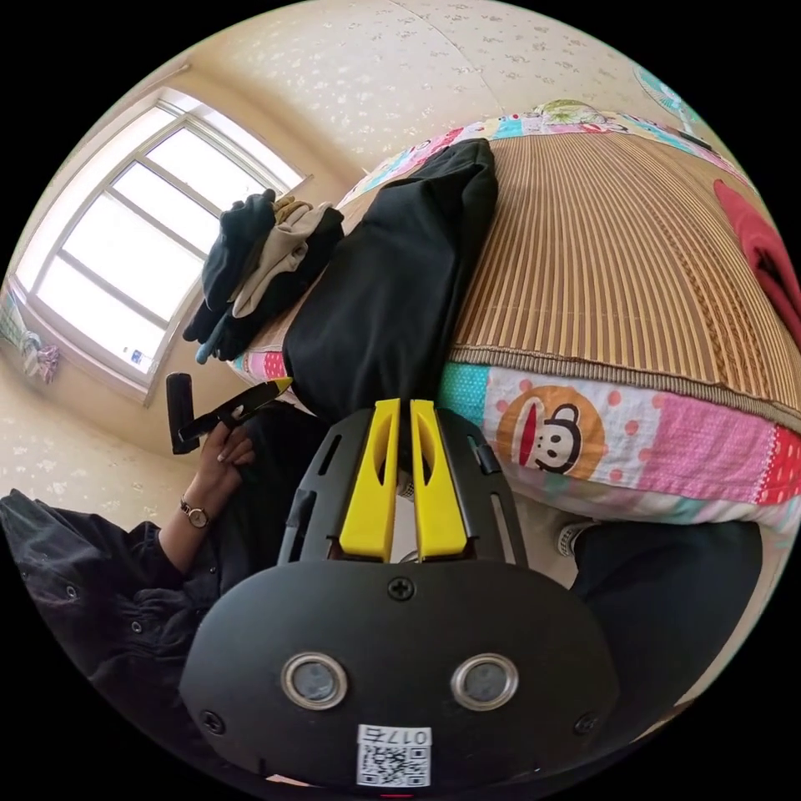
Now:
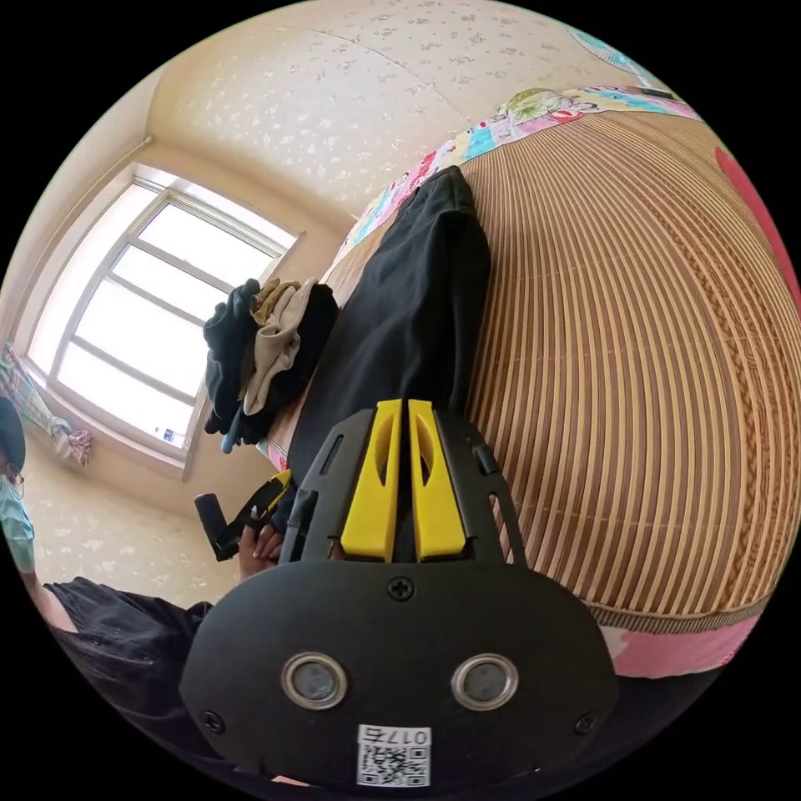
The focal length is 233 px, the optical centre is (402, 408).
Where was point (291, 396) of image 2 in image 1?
[284, 305]
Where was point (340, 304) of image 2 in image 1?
[346, 233]
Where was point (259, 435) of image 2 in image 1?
[240, 346]
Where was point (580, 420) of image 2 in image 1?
[573, 272]
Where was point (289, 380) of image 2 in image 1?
[290, 283]
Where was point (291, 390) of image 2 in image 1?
[287, 297]
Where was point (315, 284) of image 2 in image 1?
[329, 208]
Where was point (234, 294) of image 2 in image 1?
[253, 196]
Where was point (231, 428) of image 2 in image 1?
[212, 335]
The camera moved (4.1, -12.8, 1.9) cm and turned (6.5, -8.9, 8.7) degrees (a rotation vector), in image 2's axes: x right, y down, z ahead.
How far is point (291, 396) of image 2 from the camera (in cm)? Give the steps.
Same point in image 1: (284, 305)
Lens distortion: too large to triangulate
Estimated depth ≈ 53.9 cm
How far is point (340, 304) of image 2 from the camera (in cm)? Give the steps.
Same point in image 1: (346, 233)
Lens distortion: too large to triangulate
Estimated depth ≈ 62.2 cm
